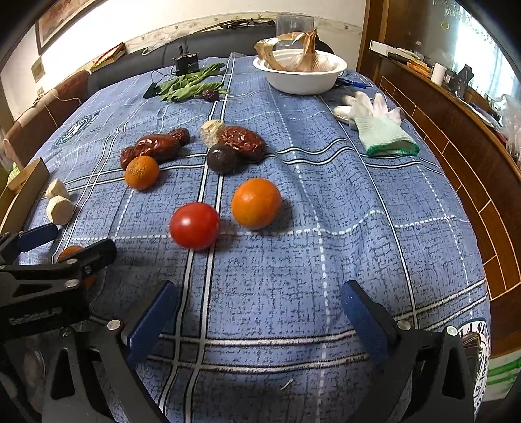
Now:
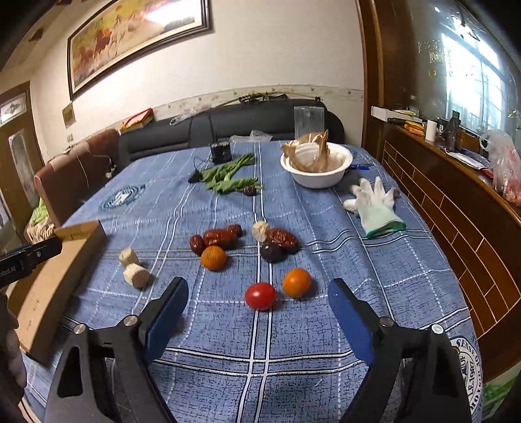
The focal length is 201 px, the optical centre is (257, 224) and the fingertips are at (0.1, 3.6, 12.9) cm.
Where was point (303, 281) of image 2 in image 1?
[266, 200]
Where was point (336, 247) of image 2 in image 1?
[323, 160]
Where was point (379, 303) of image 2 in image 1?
[394, 253]
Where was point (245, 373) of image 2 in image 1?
[169, 357]
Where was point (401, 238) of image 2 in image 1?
[414, 165]
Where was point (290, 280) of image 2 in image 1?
[242, 199]
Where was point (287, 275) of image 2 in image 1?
[238, 190]
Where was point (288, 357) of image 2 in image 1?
[237, 338]
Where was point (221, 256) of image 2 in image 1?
[150, 168]
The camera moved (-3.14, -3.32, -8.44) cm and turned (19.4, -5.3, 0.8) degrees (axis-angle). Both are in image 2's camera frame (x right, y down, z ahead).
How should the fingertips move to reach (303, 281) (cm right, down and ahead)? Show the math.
Match in image 1: (266, 200)
Lens distortion: too large to triangulate
Estimated depth ~ 19.5 cm
Right of the camera ~ 4.7 cm
Down from the camera ~ 5.8 cm
From the fingertips = (right, down, depth) - fingertips = (4.7, 5.8, 19.5) - (0.1, 3.6, 12.9) = (4.6, 2.2, 6.6) cm
Between the fingers? no
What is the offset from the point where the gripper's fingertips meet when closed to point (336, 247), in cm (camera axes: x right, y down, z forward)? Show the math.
Match in image 1: (323, 160)
Lens distortion: too large to triangulate
Estimated depth ~ 26.1 cm
Right of the camera ~ 10.9 cm
Down from the camera ~ 3.2 cm
From the fingertips = (right, down, depth) - fingertips = (10.9, 3.2, 26.1) - (0.1, 3.6, 12.9) = (10.8, -0.4, 13.2) cm
Between the fingers? no
